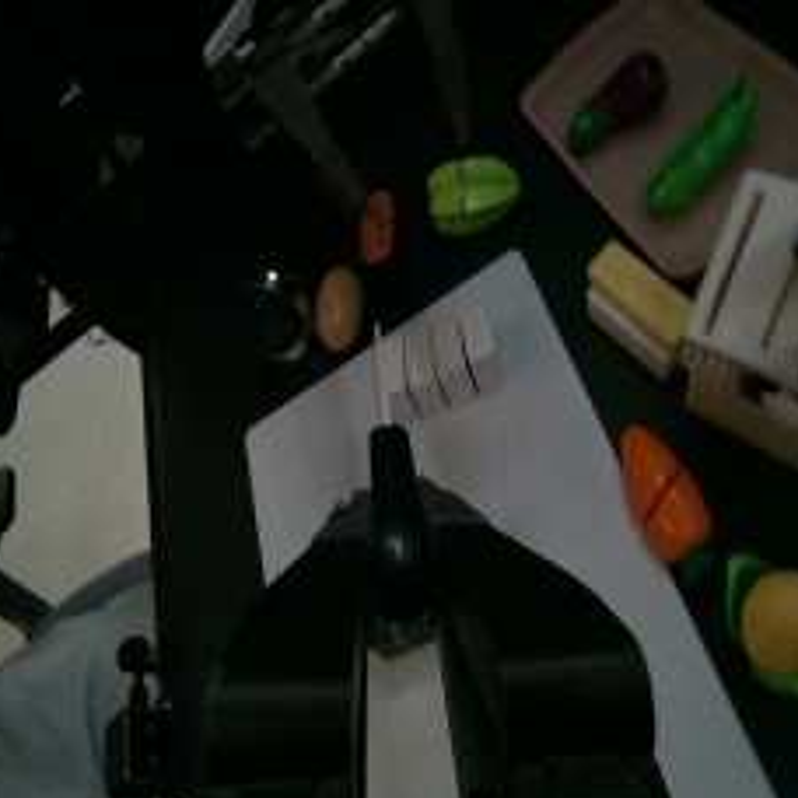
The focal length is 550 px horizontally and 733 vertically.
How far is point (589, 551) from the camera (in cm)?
36.2
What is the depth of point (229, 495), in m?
0.505
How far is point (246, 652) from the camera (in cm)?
7.8
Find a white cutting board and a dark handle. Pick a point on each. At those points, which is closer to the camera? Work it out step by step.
White cutting board: pixel (551, 474), depth: about 38.9 cm
Dark handle: pixel (386, 537), depth: about 11.4 cm
Comparison: 11.4 < 38.9
Answer: dark handle
